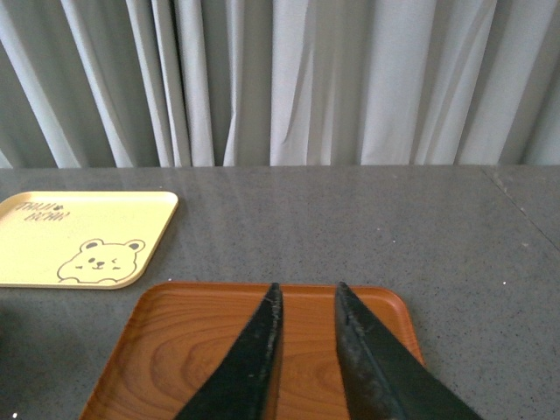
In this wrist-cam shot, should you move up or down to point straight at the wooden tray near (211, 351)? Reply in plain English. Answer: Move the hand down.
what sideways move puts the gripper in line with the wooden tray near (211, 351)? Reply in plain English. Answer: About 0.078 metres to the left.
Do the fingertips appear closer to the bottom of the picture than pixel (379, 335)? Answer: No.
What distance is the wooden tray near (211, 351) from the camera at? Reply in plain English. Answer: It's about 0.352 metres away.
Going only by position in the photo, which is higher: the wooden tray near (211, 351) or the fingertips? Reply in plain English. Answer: The fingertips are higher in the photo.
